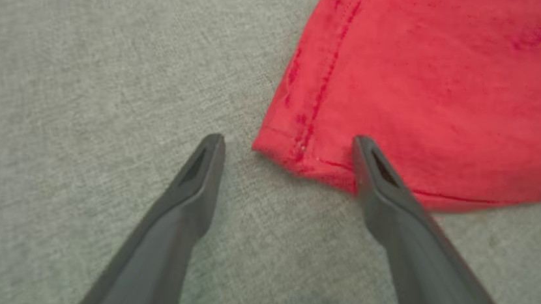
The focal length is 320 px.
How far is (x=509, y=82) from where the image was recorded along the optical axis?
0.13 meters

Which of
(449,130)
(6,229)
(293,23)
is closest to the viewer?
(6,229)

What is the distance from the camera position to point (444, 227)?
106 millimetres

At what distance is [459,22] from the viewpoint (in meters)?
0.14

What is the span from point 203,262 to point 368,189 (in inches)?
1.97

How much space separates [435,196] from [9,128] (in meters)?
0.14

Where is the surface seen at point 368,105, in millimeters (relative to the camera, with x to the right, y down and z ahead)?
(36, -17, 116)

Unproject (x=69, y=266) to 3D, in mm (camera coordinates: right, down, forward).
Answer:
(-55, 31, 88)

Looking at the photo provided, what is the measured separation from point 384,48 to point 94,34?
119 millimetres

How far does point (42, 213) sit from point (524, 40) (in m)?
0.20

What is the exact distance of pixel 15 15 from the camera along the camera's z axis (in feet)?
0.43

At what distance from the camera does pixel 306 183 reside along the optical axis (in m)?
0.10

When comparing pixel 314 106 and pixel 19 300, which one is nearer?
pixel 19 300

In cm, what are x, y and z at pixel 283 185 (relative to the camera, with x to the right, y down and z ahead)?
(0.4, 1.0, 10.3)

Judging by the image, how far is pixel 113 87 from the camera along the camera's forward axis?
115 mm

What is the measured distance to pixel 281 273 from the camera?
9.2 cm

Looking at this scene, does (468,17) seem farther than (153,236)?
Yes

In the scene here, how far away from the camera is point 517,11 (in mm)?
138

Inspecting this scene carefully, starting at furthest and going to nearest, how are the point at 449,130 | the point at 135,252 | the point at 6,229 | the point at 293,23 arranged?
the point at 293,23 > the point at 449,130 > the point at 6,229 > the point at 135,252

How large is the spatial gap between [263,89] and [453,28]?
92 mm

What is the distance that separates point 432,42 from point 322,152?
75mm

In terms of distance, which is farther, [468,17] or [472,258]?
[468,17]

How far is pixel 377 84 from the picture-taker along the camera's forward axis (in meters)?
0.12
